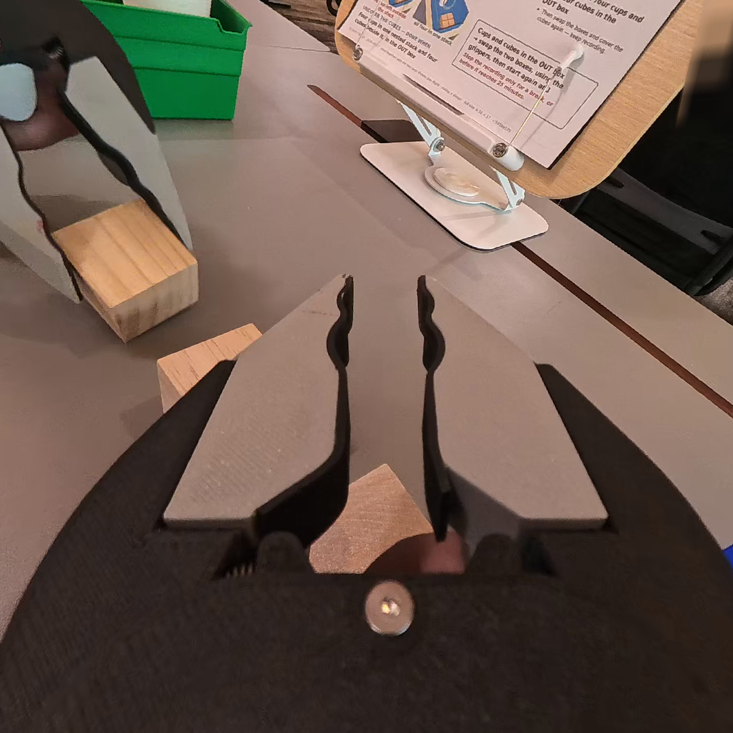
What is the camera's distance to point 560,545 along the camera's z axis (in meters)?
0.062

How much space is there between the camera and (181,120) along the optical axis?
44.1cm

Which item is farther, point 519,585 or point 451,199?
point 451,199

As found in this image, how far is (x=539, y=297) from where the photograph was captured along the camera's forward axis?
16.03 inches

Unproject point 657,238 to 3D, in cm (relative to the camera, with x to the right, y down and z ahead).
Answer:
(92.8, -41.9, 124.8)

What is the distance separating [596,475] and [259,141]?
501 mm

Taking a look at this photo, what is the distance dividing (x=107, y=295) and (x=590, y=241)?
0.537m

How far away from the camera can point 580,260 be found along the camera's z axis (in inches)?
18.72

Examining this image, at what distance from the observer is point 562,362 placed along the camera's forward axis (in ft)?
1.157

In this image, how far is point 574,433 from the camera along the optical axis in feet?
0.255

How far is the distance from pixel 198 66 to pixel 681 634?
1.733 feet

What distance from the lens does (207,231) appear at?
1.119 ft

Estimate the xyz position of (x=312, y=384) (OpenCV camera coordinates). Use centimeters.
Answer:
(-1.1, 0.3, 9.0)

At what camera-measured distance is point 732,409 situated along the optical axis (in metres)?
0.374

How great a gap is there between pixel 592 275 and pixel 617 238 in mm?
1098

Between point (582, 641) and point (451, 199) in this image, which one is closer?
point (582, 641)

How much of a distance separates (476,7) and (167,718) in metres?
0.463

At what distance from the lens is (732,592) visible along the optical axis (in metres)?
0.057

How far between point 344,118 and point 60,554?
0.626 meters

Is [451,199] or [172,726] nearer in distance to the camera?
[172,726]

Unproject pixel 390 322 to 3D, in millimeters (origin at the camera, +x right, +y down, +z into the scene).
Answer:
(20, -39, 330)
